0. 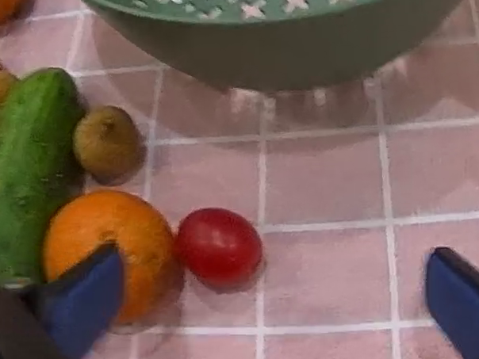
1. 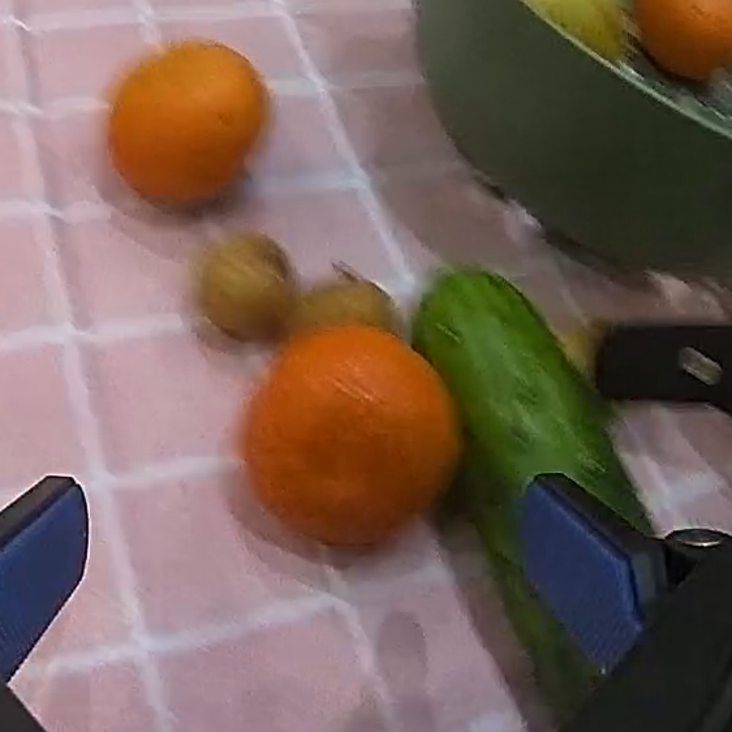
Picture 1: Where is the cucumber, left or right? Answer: right
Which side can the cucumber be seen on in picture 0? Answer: left
